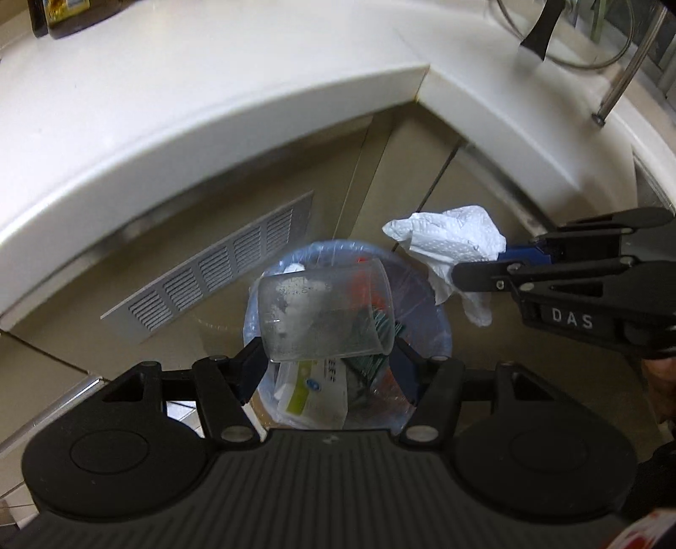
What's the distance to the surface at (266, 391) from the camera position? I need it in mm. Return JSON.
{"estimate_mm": 299}
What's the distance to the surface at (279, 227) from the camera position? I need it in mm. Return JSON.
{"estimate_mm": 310}
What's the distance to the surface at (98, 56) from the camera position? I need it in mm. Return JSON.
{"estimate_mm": 164}
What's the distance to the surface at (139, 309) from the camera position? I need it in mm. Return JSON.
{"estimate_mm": 236}
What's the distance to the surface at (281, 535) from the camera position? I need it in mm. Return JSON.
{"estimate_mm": 34}
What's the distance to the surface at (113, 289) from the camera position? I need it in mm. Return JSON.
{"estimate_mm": 194}
